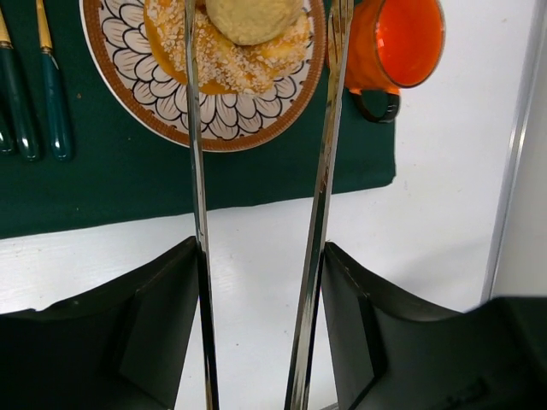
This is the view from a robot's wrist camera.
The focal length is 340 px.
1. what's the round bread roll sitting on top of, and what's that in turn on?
another pastry, on the patterned plate
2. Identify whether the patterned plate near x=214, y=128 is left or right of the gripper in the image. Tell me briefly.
My answer: left.
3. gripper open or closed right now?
The gripper is open.
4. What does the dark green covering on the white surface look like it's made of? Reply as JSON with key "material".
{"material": "fabric"}
